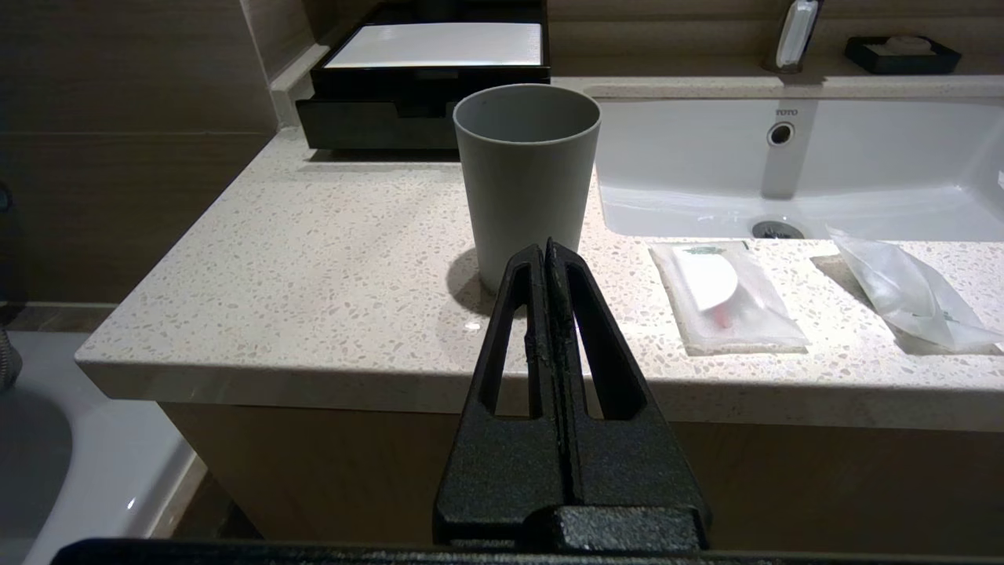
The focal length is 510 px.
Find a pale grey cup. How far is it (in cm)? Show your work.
Location: (527, 176)
Opposite edges: (466, 194), (592, 173)
Size in pixels = √((592 - 466)² + (194 - 173)²) = 128 px
Real size ≈ 6.6 cm
Distance = focal length · real size / size in pixels = 510 · 6.6 / 128 = 26.3 cm
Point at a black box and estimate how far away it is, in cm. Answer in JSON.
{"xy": [432, 71], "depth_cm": 44.7}
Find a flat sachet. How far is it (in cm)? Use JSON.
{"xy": [725, 294], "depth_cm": 30.2}
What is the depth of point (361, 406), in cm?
30.2
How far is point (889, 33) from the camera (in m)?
0.621
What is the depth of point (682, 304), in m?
0.302
